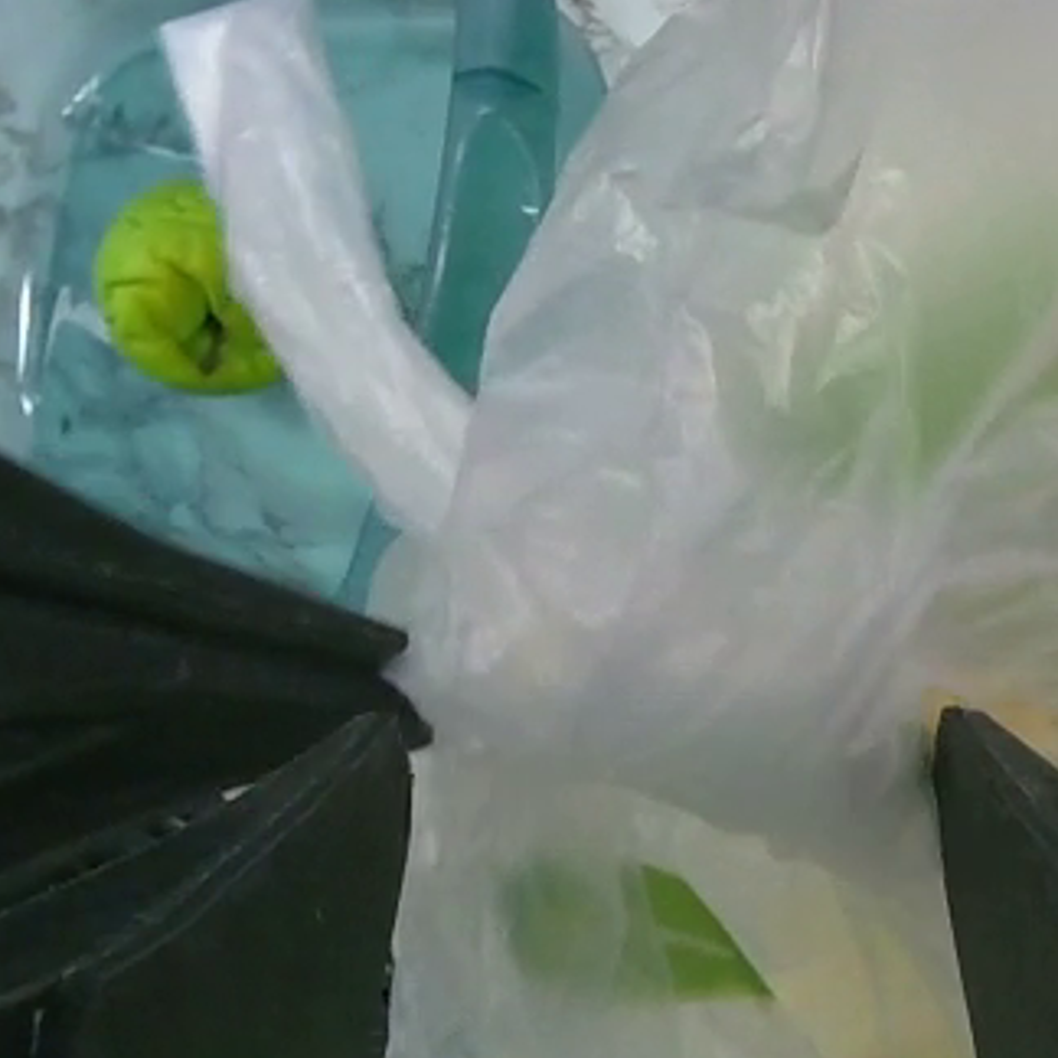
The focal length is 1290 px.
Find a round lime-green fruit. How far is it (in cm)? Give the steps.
Location: (184, 279)
Endpoints: (132, 201), (210, 392)
Size in pixels = √((210 − 132)² + (392 − 201)²) = 206 px
Real size ≈ 6.2 cm
Depth = focal length × real size / size in pixels = 1290 × 6.2 / 206 = 38.8 cm
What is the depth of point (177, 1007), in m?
0.086
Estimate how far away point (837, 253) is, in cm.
14.6
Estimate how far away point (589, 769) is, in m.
0.152
